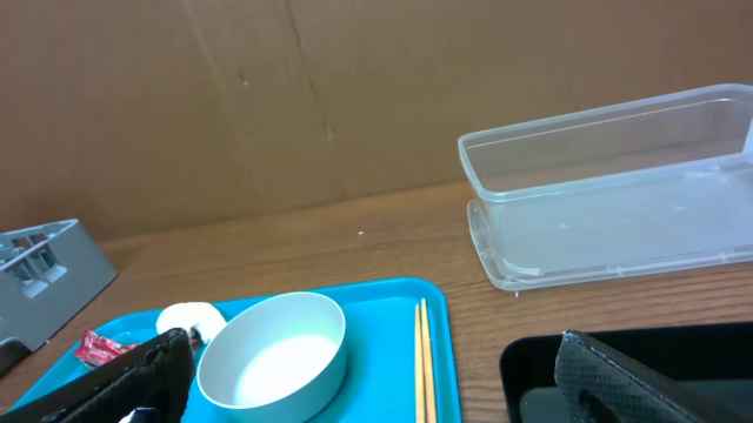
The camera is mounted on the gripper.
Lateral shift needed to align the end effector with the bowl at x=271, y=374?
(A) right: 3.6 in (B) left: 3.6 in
B
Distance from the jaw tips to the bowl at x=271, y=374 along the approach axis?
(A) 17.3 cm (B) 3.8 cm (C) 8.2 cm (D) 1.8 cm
A
